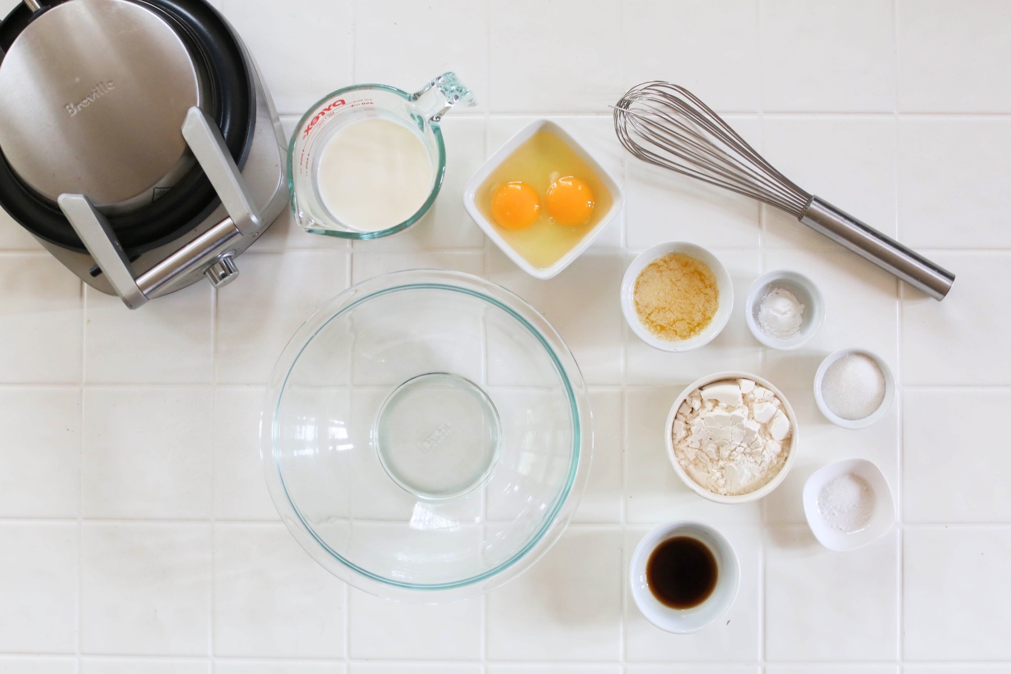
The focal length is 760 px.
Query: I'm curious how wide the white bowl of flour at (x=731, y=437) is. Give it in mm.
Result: Best guess: 102 millimeters.
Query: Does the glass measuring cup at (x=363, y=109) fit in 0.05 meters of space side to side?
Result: Nope.
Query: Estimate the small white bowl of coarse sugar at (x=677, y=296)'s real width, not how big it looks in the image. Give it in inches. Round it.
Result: I'd say 3 inches.
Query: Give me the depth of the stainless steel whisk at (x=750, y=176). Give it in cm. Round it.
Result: 62 centimeters.
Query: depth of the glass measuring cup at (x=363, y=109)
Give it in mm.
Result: It's about 581 millimeters away.
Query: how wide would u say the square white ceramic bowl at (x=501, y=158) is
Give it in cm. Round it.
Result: 11 centimeters, roughly.
